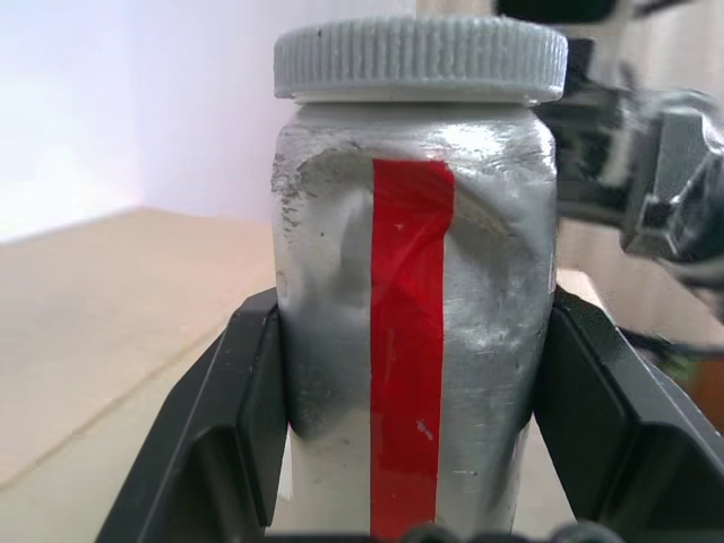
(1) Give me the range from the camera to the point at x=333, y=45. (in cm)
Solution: 6.2 cm
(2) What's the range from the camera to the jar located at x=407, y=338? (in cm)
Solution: 6.8 cm
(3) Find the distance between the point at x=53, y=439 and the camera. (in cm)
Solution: 23.8 cm
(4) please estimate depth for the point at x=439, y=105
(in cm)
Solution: 6.4 cm
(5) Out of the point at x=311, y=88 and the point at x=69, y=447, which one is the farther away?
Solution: the point at x=69, y=447
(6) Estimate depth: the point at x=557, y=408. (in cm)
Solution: 7.6 cm
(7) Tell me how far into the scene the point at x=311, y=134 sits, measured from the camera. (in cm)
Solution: 6.6 cm
